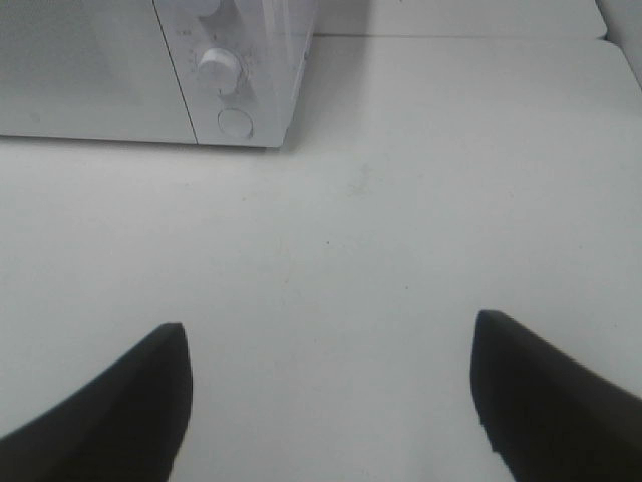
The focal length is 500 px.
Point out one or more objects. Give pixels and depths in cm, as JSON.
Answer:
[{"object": "control panel", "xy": [226, 75], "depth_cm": 44.5}]

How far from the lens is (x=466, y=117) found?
58.3cm

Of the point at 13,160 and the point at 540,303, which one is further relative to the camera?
the point at 13,160

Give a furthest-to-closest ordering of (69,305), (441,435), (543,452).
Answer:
(69,305) → (441,435) → (543,452)

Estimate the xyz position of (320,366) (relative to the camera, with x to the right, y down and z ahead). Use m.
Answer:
(-0.001, 0.111, 0.386)

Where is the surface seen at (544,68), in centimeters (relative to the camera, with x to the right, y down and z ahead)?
(28.5, -19.6, 64.6)

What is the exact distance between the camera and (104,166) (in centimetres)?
52.5

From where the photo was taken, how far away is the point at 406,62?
0.653 metres

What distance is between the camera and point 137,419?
99mm

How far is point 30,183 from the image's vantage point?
1.668ft

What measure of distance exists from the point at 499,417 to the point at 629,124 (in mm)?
588

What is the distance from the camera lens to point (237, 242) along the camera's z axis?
462 millimetres

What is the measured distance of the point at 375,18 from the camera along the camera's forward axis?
28.46 inches

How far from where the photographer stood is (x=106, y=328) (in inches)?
15.95

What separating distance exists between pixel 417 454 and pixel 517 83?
46.7 centimetres

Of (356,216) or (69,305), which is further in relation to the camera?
(356,216)

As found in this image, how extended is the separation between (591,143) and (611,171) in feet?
0.143

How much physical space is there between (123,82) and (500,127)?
0.404 meters
